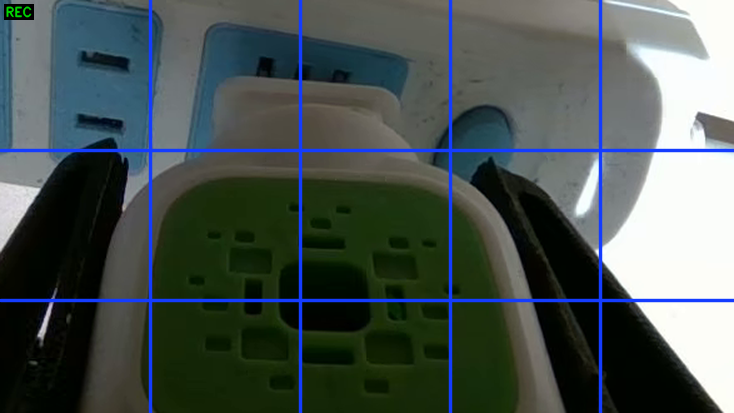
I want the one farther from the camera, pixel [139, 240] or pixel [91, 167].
Pixel [91, 167].
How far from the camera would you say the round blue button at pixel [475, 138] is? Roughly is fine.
0.17 metres.
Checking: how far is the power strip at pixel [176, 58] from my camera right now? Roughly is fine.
0.15 metres.
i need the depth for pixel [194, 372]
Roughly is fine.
0.08 metres.
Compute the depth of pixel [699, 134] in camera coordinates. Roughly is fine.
0.19 metres.
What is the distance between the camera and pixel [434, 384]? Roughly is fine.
0.08 metres.
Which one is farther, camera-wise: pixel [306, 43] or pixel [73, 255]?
Pixel [306, 43].
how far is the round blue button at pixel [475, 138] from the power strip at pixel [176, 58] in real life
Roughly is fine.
0.06 metres.
